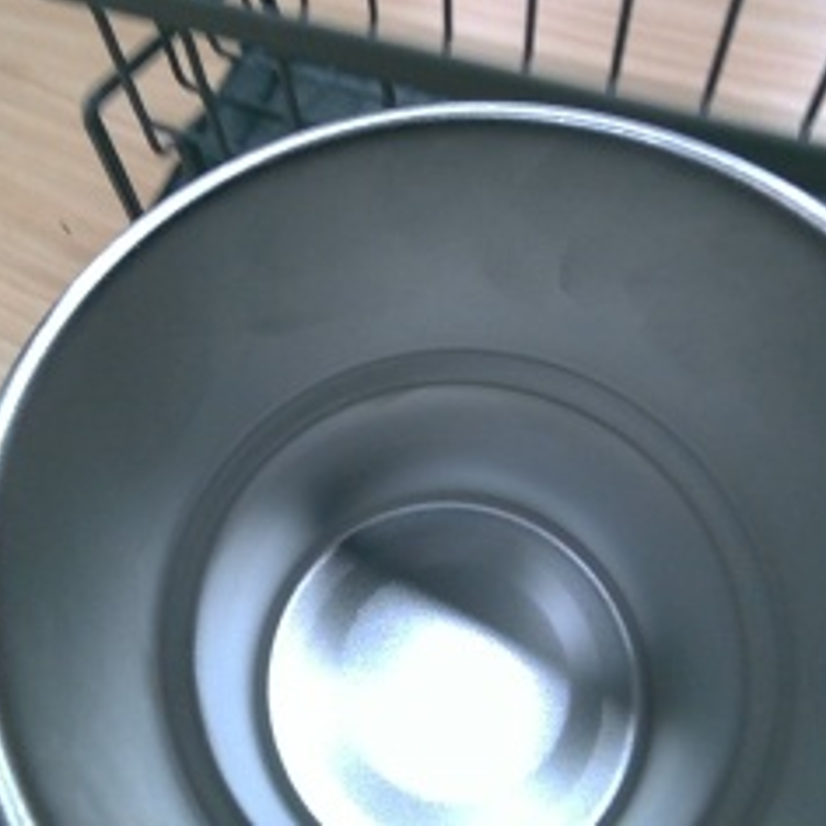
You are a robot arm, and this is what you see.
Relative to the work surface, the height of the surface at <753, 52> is 0 millimetres.
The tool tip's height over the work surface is 90 millimetres.
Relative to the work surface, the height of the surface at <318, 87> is 33 millimetres.
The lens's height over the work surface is 189 millimetres.
